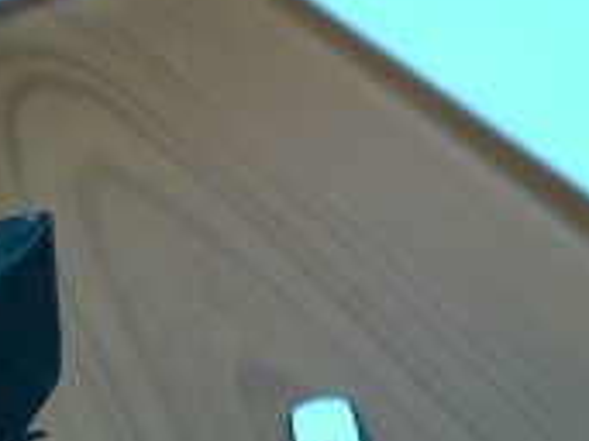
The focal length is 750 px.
[request] Quick one: depth of the point at x=132, y=249, in m? No need to be exact. Use a full sentence.
[reply] The camera sees the point at x=132, y=249 at a depth of 0.25 metres.
[request] I want to know how far the point at x=218, y=346 is from the camera. Answer in m. No need to be exact. Use a full sentence.
[reply] The camera is separated from the point at x=218, y=346 by 0.22 metres.
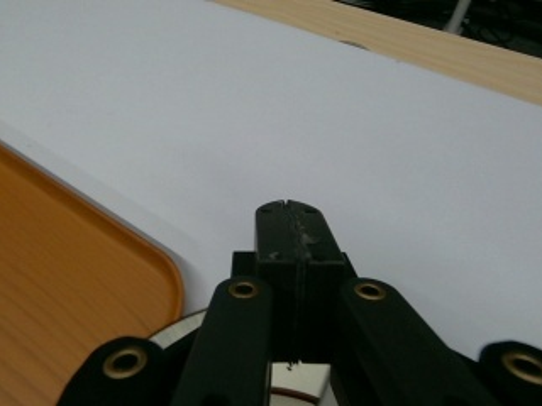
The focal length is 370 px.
[request] Quick one: depth of the point at x=493, y=129, in m? No need to be exact. Use a full sentence.
[reply] The camera sees the point at x=493, y=129 at a depth of 0.27 metres.
[request] I want to know how far the point at x=204, y=268 is from the camera. Answer in m. No need to be exact. Use a full sentence.
[reply] The camera is separated from the point at x=204, y=268 by 0.21 metres.
